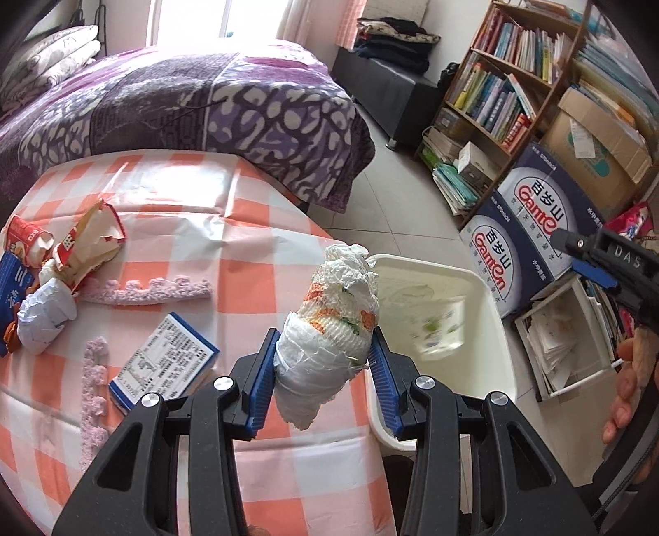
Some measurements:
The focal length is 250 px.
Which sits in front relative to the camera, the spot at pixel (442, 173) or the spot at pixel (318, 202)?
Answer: The spot at pixel (318, 202)
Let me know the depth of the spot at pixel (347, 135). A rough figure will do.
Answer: 433 millimeters
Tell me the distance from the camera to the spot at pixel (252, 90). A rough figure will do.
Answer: 350 millimeters
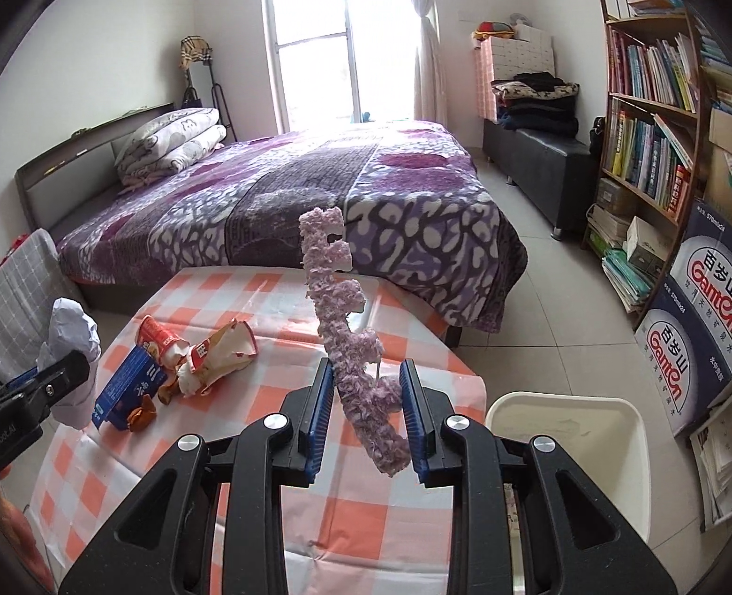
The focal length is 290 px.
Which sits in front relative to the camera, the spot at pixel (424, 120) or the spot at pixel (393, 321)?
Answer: The spot at pixel (393, 321)
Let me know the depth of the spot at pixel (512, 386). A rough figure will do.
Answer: 562 millimeters
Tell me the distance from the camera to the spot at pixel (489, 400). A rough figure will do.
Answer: 546 millimeters
